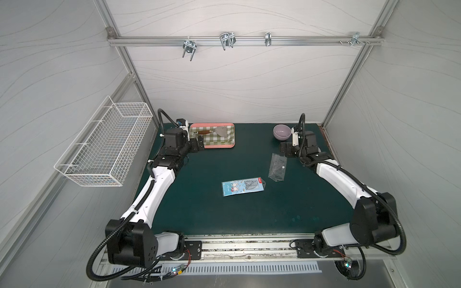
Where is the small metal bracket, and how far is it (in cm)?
(268, 41), 79.4 cm
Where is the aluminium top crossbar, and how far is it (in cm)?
(112, 40), 78.1 cm
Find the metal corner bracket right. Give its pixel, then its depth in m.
(355, 36), 0.778 m
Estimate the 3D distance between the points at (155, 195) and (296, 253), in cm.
64.3
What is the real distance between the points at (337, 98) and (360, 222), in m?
0.861
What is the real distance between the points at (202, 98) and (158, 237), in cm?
79.7
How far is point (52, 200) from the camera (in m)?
0.510
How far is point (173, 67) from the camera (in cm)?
93.1
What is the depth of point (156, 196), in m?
0.474
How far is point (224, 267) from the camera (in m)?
0.715
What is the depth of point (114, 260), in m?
0.411
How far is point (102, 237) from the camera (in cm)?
73.7
